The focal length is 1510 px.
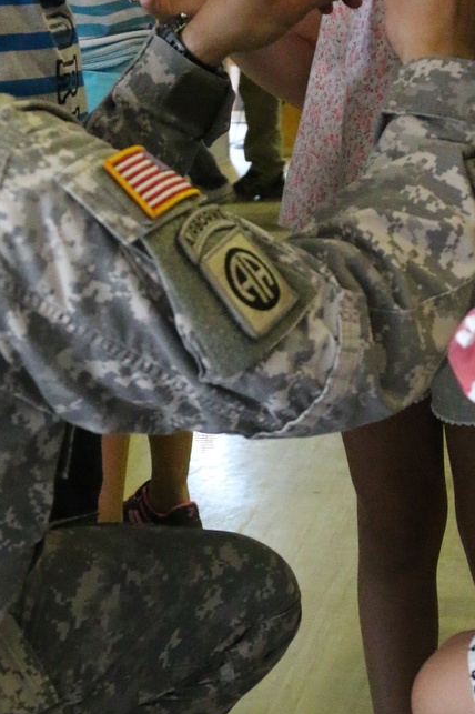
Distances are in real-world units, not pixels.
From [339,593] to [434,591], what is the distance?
64 centimetres

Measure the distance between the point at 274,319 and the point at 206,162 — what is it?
3.33ft

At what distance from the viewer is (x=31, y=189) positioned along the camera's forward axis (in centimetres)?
114

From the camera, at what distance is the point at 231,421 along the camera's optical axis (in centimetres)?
124

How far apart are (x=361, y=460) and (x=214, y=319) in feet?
2.37

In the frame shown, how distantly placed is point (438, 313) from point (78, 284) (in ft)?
1.08

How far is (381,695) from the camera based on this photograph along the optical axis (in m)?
1.89

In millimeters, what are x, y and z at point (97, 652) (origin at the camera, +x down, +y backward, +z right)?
(301, -1584, -143)

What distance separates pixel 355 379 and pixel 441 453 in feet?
2.18

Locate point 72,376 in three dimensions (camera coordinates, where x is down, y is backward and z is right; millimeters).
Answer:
(15, -1202, -130)

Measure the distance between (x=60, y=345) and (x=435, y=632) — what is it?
2.99ft

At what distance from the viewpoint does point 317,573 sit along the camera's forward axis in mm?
2612

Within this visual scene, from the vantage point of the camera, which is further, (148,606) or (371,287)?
(148,606)

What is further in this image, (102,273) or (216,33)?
(216,33)

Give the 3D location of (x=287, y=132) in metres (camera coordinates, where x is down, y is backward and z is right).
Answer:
(-1.03, -6.90, 0.23)

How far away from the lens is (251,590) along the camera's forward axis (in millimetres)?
1697

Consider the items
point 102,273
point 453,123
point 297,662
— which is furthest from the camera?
point 297,662

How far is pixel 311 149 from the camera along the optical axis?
5.96 ft

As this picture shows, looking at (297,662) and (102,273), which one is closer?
(102,273)

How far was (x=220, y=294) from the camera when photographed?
1168 mm

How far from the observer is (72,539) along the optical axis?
165cm

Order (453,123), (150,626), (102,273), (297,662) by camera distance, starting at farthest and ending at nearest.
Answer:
(297,662) > (150,626) > (453,123) > (102,273)

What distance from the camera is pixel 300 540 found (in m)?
2.75
